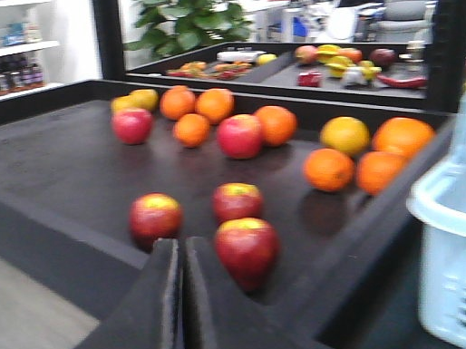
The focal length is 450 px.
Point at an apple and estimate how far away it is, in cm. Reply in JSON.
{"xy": [247, 246], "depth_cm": 50.4}
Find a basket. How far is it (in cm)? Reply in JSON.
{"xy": [451, 314], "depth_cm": 41.9}
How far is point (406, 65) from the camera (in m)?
1.593
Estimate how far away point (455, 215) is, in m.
0.370
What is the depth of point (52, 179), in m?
0.924
